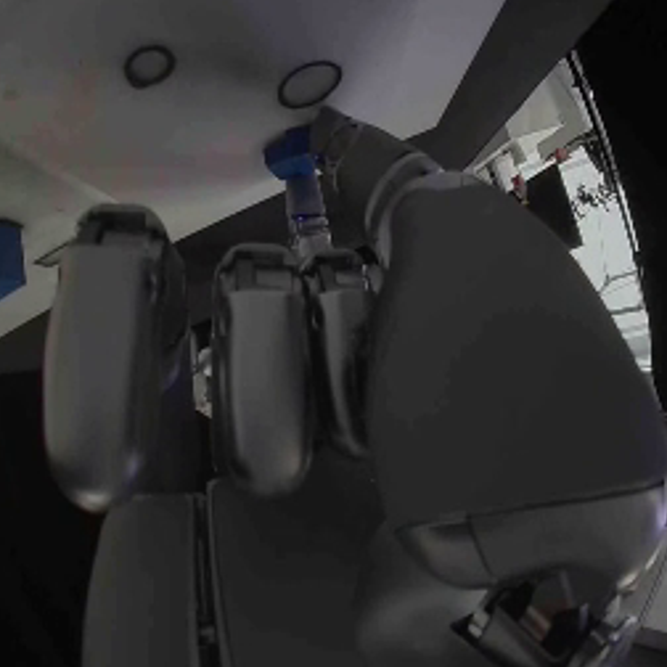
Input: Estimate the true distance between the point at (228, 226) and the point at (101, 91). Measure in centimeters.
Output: 16.4 cm
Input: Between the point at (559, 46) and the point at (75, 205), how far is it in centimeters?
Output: 26.6 cm
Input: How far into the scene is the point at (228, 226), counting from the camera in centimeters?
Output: 23.2 cm
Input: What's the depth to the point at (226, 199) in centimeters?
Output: 17.8 cm
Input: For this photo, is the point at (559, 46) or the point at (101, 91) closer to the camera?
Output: the point at (101, 91)
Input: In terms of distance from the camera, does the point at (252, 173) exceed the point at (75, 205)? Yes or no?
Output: yes
